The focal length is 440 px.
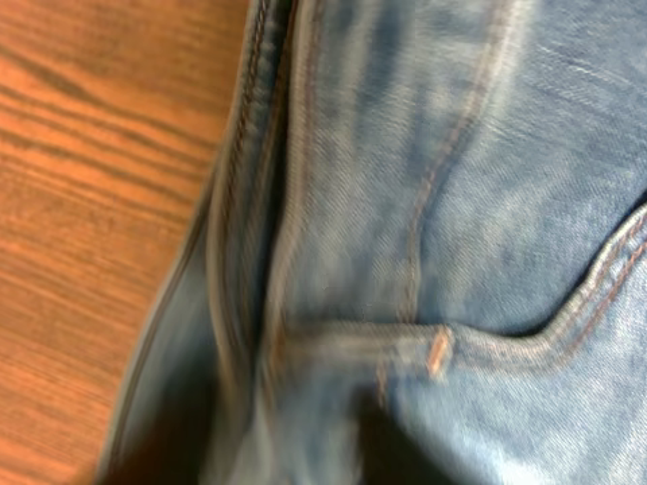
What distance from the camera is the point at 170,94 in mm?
146

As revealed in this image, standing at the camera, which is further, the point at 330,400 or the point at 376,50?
the point at 330,400

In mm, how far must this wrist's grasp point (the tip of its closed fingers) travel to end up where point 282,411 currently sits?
84

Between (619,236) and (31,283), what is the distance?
0.22m

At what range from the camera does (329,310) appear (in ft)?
0.54

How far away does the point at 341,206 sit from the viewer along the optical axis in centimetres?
15.4

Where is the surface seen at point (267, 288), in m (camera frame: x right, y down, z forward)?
(-0.021, 0.017, 0.163)

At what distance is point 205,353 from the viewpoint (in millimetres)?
169

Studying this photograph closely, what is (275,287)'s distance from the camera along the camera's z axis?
6.38 inches

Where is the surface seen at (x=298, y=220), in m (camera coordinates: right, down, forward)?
(-0.009, -0.008, 0.156)

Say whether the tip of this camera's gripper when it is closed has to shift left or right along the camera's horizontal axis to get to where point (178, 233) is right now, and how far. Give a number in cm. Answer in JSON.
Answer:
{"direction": "left", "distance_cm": 4.5}

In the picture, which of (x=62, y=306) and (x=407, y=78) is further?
(x=62, y=306)

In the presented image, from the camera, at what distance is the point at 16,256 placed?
168 millimetres

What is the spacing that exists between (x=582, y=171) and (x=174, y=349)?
16.1 centimetres

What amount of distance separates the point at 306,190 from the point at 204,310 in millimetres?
61

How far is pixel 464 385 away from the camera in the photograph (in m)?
0.17

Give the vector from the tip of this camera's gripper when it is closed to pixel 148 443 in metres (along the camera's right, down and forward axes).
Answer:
(-0.017, -0.005, -0.033)

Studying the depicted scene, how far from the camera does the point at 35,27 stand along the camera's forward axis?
14.4 cm

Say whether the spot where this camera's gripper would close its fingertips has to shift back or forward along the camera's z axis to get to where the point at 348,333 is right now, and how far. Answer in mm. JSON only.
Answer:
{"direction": "forward", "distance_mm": 72}

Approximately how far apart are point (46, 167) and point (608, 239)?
202 millimetres

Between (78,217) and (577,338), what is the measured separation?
0.619 feet

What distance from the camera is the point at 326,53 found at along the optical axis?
0.14 meters

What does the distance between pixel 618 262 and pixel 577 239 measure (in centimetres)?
1.5

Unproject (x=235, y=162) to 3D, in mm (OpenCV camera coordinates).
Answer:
(-31, -28, 151)

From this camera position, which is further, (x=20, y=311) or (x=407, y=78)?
(x=20, y=311)
